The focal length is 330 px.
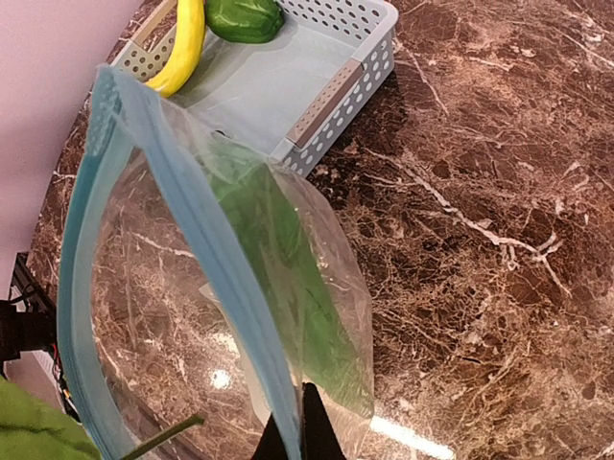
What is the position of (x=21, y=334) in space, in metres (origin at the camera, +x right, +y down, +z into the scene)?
(-0.403, 0.152, 0.344)

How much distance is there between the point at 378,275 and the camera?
0.271 meters

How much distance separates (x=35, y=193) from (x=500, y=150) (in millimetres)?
717

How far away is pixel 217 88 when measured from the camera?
0.362 metres

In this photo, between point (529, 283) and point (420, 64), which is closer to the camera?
point (529, 283)

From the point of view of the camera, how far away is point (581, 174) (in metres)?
0.217

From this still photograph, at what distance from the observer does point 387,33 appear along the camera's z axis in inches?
8.41

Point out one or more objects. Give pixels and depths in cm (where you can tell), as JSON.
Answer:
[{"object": "table", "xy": [499, 192], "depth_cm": 24.5}, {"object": "zip-top bag", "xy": [173, 316]}, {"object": "zipper", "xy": [206, 240]}]

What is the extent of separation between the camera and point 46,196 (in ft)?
1.582

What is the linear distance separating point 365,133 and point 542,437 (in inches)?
12.95

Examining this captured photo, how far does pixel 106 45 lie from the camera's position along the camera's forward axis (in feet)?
1.609

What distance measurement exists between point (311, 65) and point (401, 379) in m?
0.321

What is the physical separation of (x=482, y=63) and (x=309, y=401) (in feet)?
1.093

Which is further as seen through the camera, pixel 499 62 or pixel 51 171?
pixel 51 171

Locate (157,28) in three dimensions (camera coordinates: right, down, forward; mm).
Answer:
(-182, -262, 343)

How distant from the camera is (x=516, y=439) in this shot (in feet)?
0.663

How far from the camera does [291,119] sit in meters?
0.321

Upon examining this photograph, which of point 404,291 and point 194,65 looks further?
point 194,65
